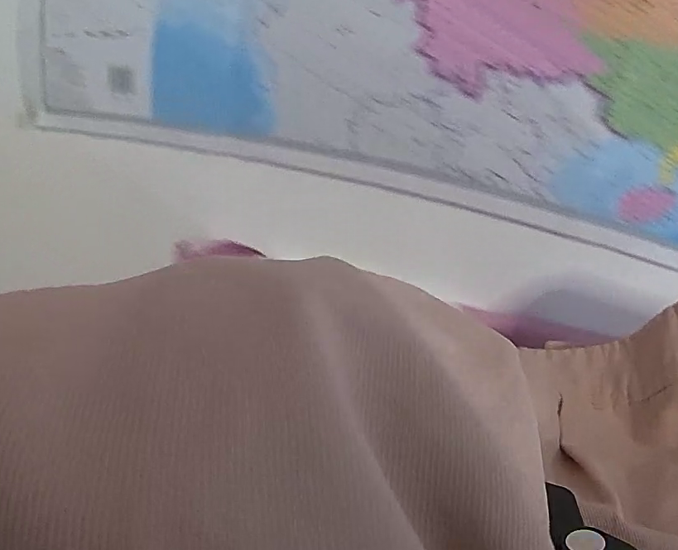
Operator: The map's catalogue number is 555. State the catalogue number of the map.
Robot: The map's catalogue number is 555.
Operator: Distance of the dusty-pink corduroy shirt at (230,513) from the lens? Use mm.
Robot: 70 mm
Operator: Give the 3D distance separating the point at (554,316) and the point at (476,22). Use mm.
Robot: 207 mm
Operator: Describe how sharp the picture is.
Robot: Soft and somewhat blurry.
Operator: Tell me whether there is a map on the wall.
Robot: Yes, there is a colourful map on the wall.
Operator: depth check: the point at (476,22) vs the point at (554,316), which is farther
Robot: the point at (554,316)
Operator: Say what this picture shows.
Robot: A dusty-pink ribbed fabric garment fills the lower part of the view, with a colourful map on a white wall behind it.
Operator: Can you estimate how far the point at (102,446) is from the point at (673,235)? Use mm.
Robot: 329 mm
